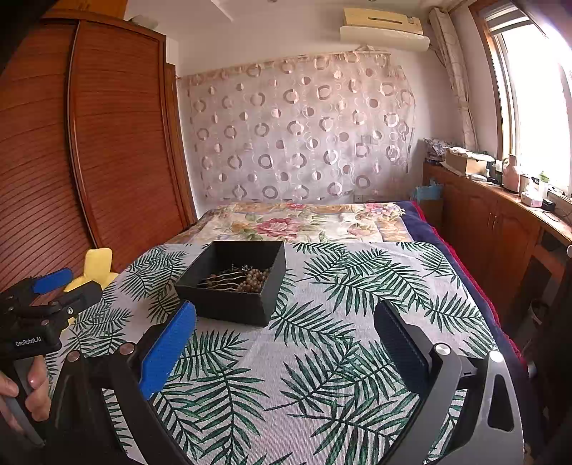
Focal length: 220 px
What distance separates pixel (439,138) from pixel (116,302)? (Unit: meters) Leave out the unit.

2.60

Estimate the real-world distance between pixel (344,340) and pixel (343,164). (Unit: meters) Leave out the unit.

2.03

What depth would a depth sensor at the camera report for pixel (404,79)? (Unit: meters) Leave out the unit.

1.46

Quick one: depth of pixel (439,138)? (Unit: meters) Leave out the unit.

1.65

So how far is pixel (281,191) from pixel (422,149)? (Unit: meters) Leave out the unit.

1.55

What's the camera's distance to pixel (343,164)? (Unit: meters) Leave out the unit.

2.00

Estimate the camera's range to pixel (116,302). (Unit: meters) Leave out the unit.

0.32

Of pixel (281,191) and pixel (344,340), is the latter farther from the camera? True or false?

False

